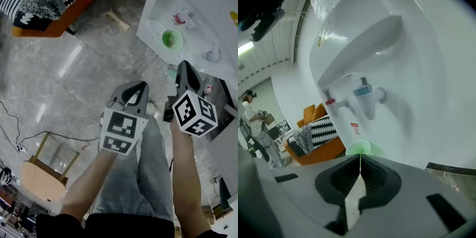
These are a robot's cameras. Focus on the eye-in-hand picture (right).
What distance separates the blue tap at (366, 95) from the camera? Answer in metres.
0.080 metres
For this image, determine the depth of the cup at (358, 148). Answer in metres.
0.213 metres
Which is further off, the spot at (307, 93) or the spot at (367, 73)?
the spot at (307, 93)
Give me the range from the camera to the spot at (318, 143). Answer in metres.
0.511 metres
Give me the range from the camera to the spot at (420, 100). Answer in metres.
0.070 metres
